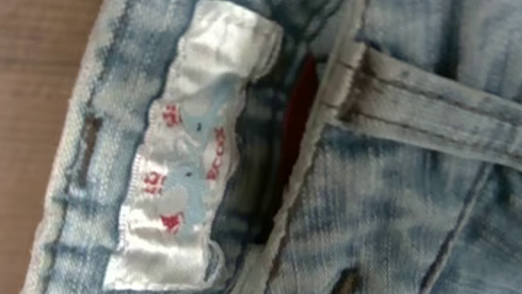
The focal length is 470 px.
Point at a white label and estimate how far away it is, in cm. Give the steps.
Position in the image: (229, 44)
Endpoints: (158, 289), (231, 4)
Apparent span = sqrt((231 - 158)^2 + (289 - 4)^2) = 294 px
Actual span ≈ 6.0 cm
Depth = focal length * actual span / apparent span = 470 * 6.0 / 294 = 9.6 cm
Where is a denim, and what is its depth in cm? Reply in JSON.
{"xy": [519, 210], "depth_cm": 13.1}
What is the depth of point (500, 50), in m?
0.12
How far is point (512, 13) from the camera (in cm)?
11.7
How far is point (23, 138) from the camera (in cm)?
8.1
